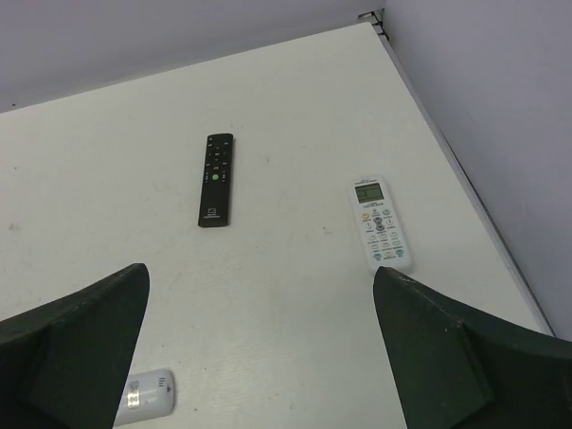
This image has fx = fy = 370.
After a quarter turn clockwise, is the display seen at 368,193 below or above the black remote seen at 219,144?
below

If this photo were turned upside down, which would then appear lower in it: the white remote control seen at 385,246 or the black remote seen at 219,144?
the black remote

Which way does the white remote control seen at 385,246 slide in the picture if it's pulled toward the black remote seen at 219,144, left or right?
left

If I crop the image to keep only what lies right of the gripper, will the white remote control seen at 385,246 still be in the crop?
yes

